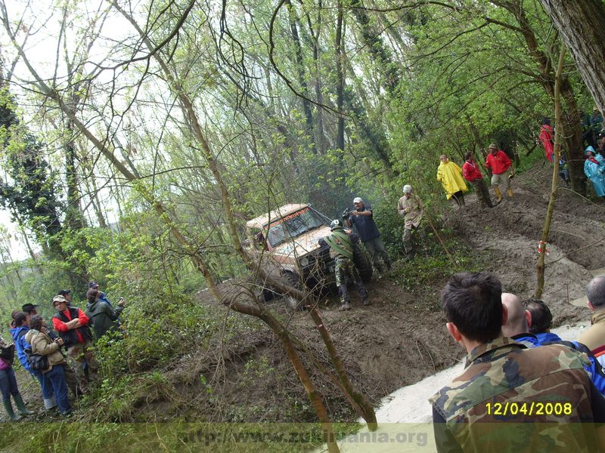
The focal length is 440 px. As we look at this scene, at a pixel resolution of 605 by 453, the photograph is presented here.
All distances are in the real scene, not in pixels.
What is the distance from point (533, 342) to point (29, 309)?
747 cm

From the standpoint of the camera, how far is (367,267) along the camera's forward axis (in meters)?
9.36

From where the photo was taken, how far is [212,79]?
5254mm

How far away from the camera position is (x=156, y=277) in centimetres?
661

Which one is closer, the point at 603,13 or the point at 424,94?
the point at 603,13

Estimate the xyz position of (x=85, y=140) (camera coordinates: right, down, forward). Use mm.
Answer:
(-6189, -2443, 12664)

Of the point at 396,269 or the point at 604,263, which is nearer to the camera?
the point at 604,263

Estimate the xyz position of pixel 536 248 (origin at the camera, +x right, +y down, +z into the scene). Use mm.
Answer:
(4751, 453, 9031)

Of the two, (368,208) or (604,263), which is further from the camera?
(368,208)

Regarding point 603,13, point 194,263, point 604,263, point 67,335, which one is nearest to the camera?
point 603,13

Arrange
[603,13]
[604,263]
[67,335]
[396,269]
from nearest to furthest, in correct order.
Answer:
[603,13] → [67,335] → [604,263] → [396,269]

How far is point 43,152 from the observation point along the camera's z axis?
22.4ft

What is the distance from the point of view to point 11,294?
25.2m

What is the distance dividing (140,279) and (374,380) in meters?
4.16

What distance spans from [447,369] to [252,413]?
2822 millimetres

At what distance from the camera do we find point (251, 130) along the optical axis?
4.21 m

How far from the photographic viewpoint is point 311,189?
46.0 ft

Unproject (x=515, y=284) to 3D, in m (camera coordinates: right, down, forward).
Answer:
(3.81, 1.04, 7.97)

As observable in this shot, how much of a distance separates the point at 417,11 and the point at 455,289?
11.3 m

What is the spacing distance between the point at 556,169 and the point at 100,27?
28.7ft

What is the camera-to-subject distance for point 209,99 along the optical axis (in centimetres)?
1658

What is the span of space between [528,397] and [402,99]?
10.5 m

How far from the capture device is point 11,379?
7.10m
